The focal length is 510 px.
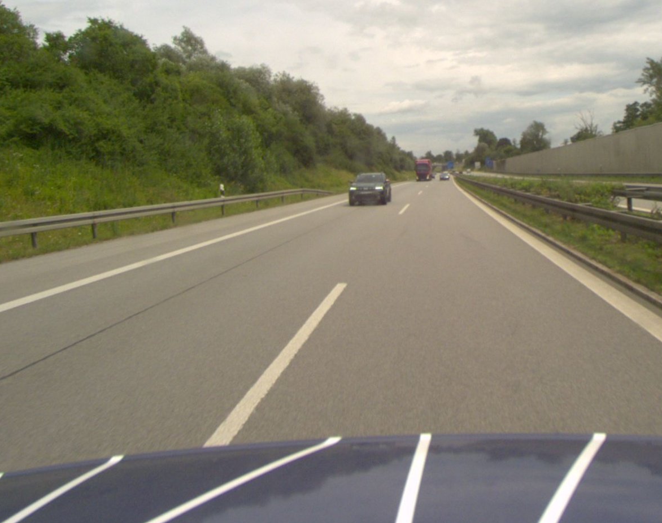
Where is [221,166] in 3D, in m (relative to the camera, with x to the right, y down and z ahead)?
(-6.69, -6.25, 34.36)

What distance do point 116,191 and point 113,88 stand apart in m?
9.24

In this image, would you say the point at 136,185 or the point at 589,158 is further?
the point at 589,158

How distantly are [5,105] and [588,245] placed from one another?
22228mm

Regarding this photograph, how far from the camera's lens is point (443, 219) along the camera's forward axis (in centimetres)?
1704

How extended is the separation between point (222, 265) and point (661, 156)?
127ft

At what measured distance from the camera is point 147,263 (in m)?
11.1

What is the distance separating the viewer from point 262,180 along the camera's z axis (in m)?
34.7

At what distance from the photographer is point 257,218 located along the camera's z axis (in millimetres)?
21227

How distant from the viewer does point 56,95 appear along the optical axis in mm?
24188

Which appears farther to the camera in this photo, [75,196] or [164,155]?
[164,155]

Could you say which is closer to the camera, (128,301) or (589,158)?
(128,301)

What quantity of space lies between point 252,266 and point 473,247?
15.0ft

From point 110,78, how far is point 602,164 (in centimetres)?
4422

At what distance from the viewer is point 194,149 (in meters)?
31.3

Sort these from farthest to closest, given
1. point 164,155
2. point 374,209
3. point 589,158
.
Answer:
point 589,158
point 164,155
point 374,209

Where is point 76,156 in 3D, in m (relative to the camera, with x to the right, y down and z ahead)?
(-10.57, -4.70, 24.01)

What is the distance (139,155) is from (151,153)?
84 cm

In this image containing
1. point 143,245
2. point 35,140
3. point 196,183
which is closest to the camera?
point 143,245

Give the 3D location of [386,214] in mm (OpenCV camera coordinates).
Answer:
(2283, -1865, 20085)

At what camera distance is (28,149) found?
2293 centimetres

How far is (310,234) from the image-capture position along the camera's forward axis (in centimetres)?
1461

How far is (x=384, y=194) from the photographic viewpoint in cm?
2451
